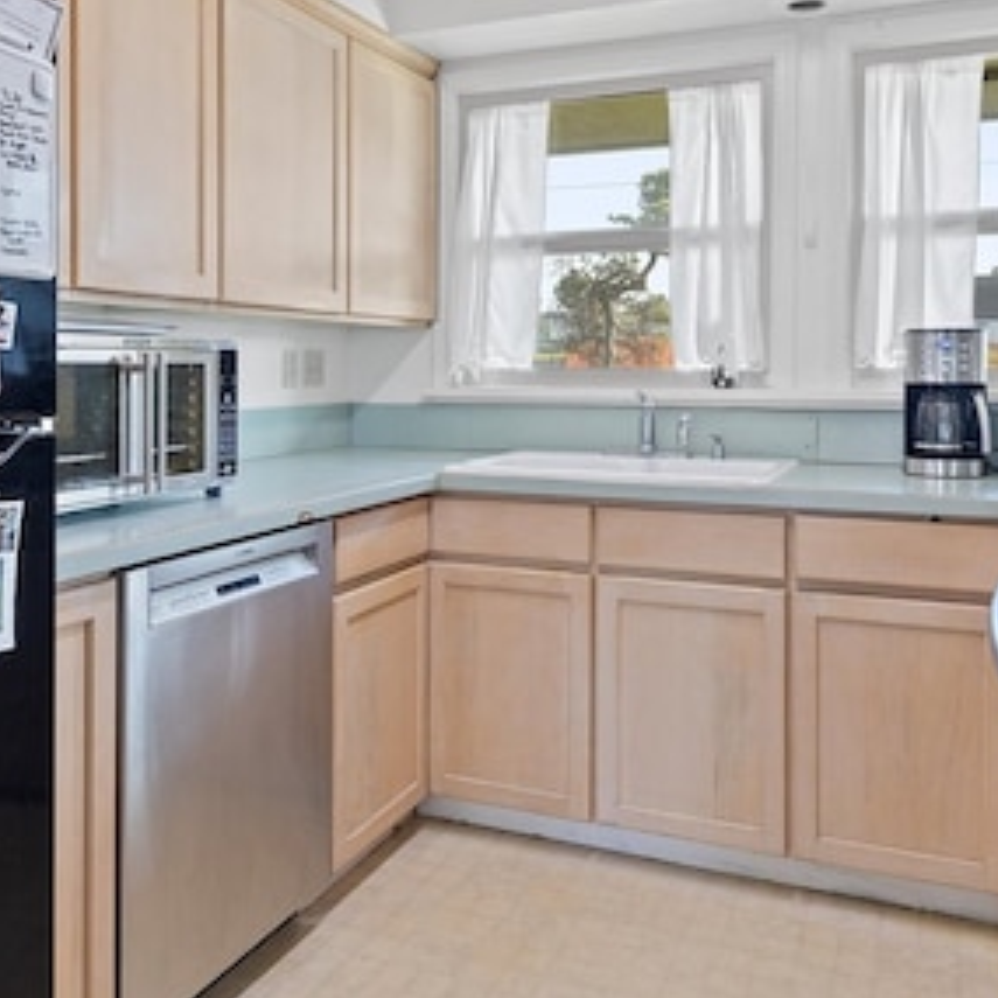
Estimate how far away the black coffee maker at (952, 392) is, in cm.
254.5
